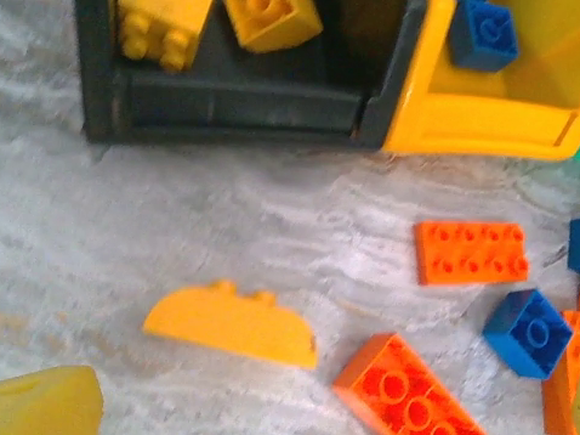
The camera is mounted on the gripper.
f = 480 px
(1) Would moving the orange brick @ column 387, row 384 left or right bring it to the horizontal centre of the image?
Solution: Left
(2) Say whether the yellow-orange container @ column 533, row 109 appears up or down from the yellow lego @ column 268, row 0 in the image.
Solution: Down
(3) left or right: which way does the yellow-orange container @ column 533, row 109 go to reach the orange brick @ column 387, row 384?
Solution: Left
